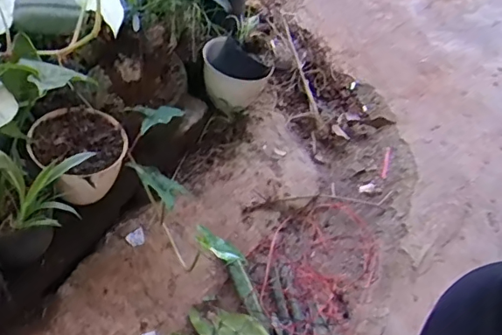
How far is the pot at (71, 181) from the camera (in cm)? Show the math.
Opposite edges: (26, 147), (129, 147)
Actual span: about 16.6 cm
Apparent span = 129 - 26 = 103 px
Focal length: about 520 px
Depth = focal length * actual span / apparent span = 520 * 16.6 / 103 = 83.8 cm
